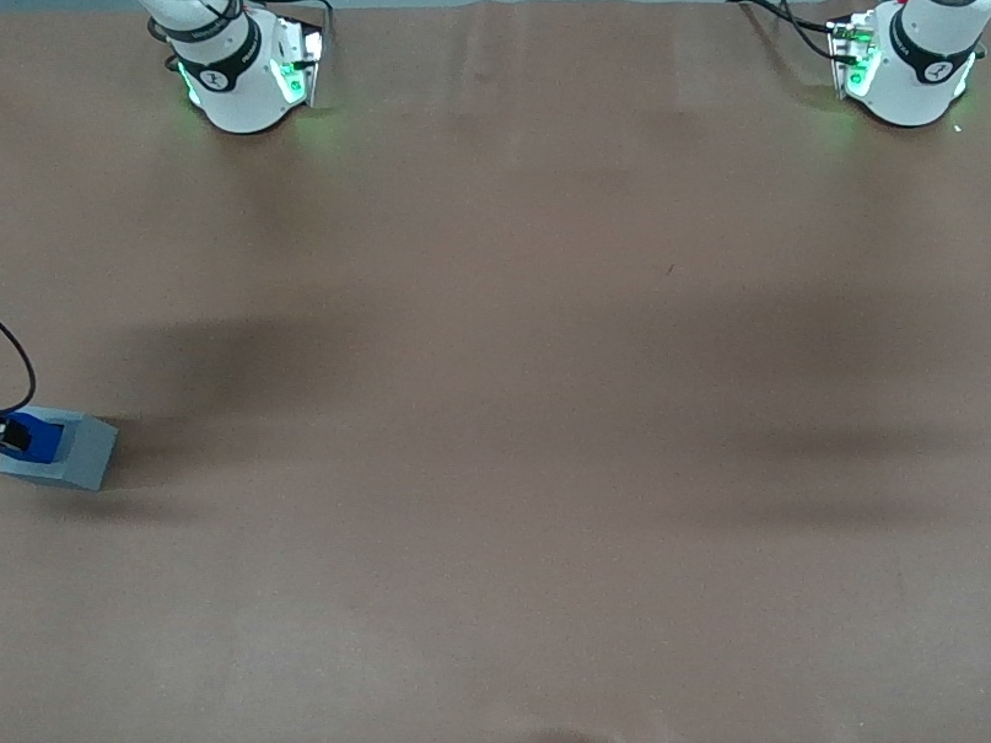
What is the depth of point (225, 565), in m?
1.06
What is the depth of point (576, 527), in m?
1.07
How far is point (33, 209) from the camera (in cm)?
125.2
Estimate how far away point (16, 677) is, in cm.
101.0
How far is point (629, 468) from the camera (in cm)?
109.2
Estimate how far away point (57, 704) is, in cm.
99.9
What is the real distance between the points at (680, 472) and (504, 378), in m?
0.28
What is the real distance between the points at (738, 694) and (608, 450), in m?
0.35
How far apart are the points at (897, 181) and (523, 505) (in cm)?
75.2
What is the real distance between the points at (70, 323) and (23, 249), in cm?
16.0
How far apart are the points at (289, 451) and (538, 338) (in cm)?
37.9
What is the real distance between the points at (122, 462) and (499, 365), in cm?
53.3
